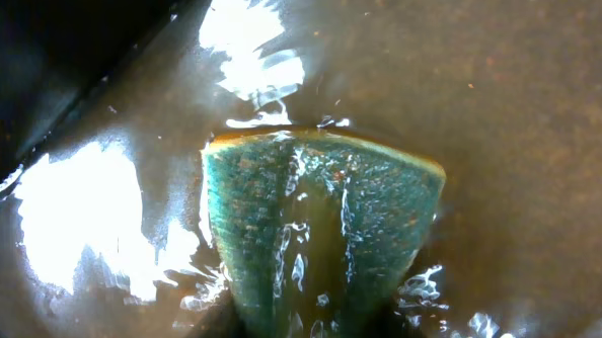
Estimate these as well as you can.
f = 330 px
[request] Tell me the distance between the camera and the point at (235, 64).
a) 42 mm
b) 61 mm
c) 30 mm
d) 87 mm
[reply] d
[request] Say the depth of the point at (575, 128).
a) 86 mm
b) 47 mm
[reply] a
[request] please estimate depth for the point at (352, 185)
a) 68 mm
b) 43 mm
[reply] a
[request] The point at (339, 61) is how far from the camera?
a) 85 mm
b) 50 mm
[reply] a
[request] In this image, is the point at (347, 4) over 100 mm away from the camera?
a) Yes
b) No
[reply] b
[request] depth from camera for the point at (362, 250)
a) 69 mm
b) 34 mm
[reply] a
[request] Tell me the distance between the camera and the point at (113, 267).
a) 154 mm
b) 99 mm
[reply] b
